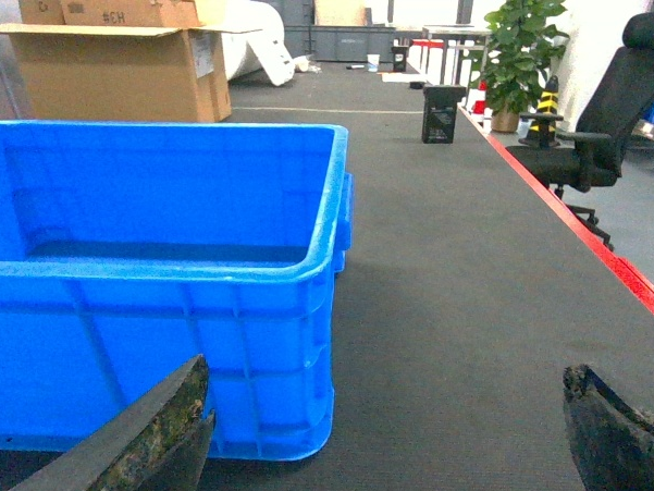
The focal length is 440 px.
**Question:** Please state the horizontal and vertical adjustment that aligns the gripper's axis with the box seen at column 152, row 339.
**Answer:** 12.5 cm left and 9.5 cm down

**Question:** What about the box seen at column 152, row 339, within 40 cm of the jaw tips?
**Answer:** yes

